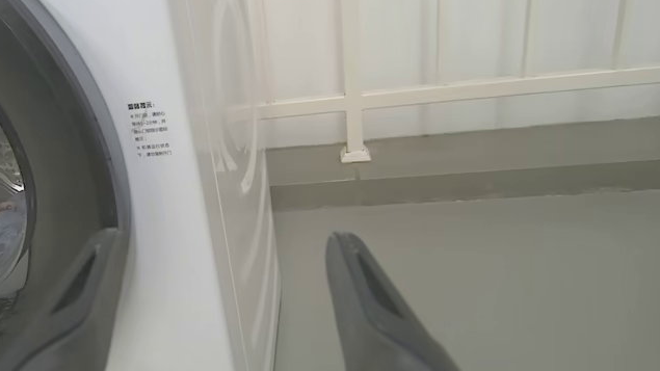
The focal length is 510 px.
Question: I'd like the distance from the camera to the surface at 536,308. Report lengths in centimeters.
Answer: 92

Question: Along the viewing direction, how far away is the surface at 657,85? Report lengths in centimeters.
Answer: 144

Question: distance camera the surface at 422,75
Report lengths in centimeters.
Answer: 137

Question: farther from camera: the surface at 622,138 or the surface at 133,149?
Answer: surface at 622,138

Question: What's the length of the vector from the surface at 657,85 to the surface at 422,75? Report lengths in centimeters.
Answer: 56

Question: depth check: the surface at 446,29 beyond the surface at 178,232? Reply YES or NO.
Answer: YES.

